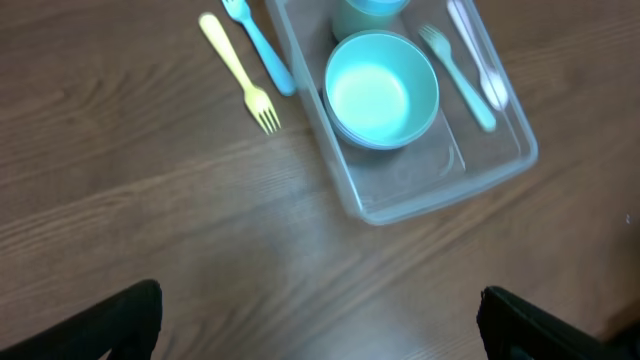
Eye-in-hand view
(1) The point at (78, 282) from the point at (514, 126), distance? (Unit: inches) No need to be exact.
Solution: The actual distance between the point at (78, 282) and the point at (514, 126) is close to 18 inches.
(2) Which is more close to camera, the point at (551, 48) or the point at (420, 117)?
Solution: Comparing the point at (551, 48) with the point at (420, 117), the nearer to the camera is the point at (420, 117).
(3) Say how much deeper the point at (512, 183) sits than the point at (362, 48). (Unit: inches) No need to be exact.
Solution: The point at (512, 183) is more remote from the camera than the point at (362, 48) by 2 inches.
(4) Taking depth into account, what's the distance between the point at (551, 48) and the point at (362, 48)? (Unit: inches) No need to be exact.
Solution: Measured point to point, the point at (551, 48) and the point at (362, 48) are 11 inches apart.
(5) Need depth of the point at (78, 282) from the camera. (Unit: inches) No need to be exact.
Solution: The depth of the point at (78, 282) is 13 inches.
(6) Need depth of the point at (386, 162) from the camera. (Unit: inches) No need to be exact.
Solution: Looking through the camera, the point at (386, 162) is about 15 inches away.
